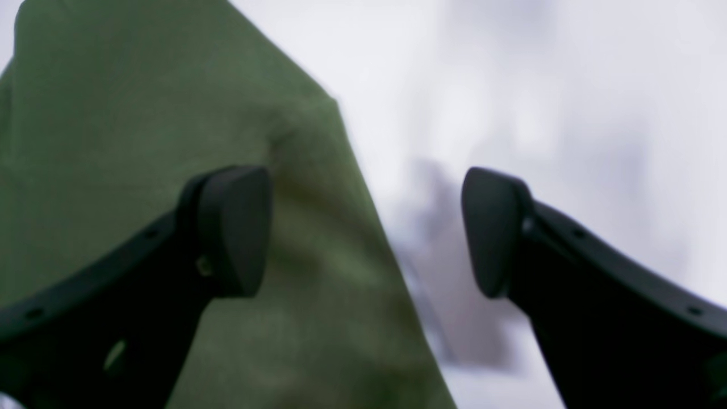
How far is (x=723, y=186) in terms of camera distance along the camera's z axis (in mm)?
137

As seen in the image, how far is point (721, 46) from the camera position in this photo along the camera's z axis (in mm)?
142

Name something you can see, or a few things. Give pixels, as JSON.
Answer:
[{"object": "cloth", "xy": [142, 113]}]
